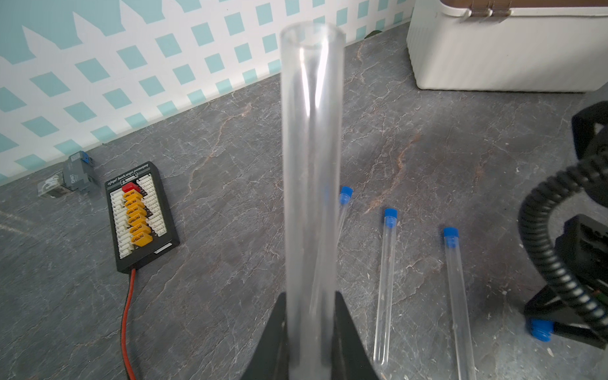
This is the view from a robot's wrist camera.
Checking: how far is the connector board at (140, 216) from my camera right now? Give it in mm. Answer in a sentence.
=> The connector board at (140, 216) lies at roughly 294 mm from the camera.
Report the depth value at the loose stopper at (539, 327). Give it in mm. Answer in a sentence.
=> Relative to the camera, the loose stopper at (539, 327) sits at a depth of 224 mm.
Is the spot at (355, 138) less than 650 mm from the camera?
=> yep
